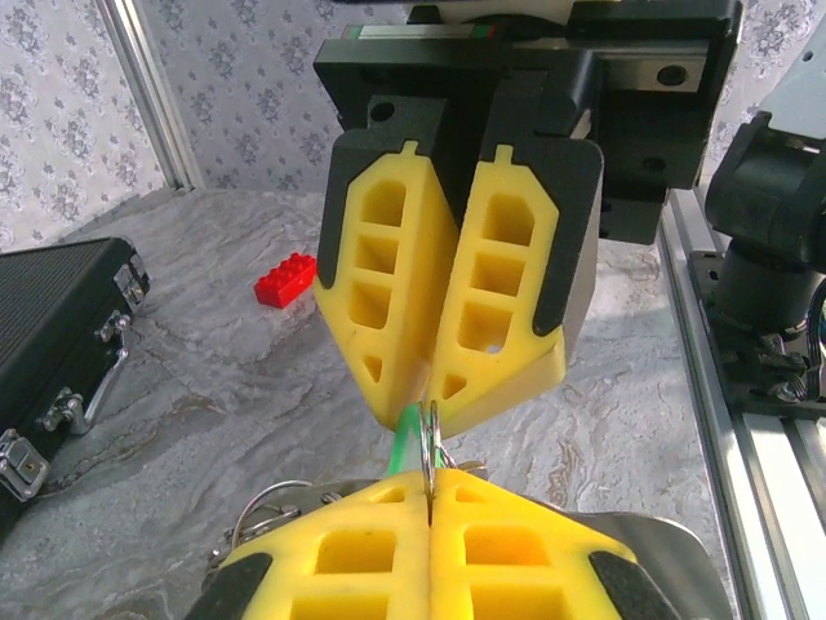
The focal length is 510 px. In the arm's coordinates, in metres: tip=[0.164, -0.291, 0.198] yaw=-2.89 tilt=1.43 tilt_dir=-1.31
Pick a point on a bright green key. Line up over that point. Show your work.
Bright green key: pixel (407, 443)
Spot straight below the gripper: (426, 501)
Error right in the image ≈ -0.004 m
Error up in the image ≈ 0.017 m
Image right, in the arm's axes = (cos(yaw), sin(yaw)) = (cos(-2.89), sin(-2.89)) = (-0.969, -0.249)
Image up, in the arm's axes = (-sin(yaw), cos(yaw)) = (0.249, -0.969)
Move = error right × image right + error up × image up = -0.004 × (-0.969, -0.249) + 0.017 × (0.249, -0.969) = (0.008, -0.015) m
New position = tip + move = (0.164, -0.291) + (0.008, -0.015) = (0.172, -0.306) m
Distance to move = √(0.008² + (-0.015)²) = 0.017 m
Already lined up (within 0.02 m)? 0.017 < 0.02, so yes
